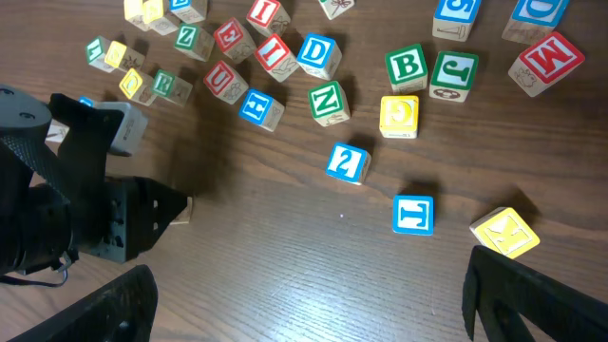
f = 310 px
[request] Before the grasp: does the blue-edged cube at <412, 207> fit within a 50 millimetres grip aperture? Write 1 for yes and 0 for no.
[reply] 1
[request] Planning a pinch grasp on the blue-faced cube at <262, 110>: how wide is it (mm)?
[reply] approximately 39 millimetres
